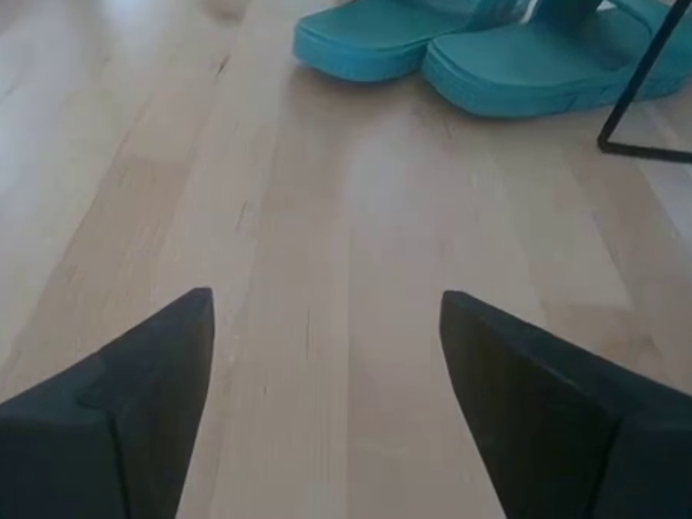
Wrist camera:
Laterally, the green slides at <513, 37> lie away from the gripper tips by 0.162 metres right.
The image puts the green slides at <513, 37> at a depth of 0.377 metres.
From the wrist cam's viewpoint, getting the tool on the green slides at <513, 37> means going up.
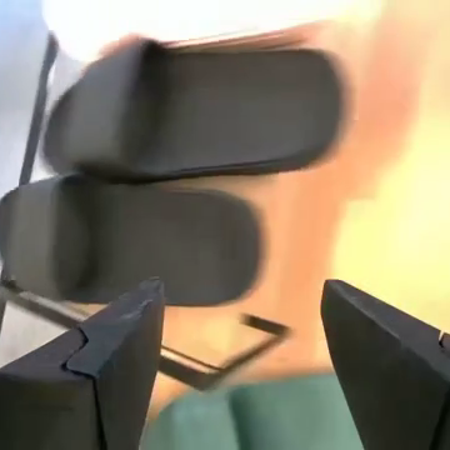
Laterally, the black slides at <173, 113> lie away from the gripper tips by 0.030 metres left.
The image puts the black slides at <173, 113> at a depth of 0.265 metres.
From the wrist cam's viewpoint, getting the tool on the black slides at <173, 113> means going up.
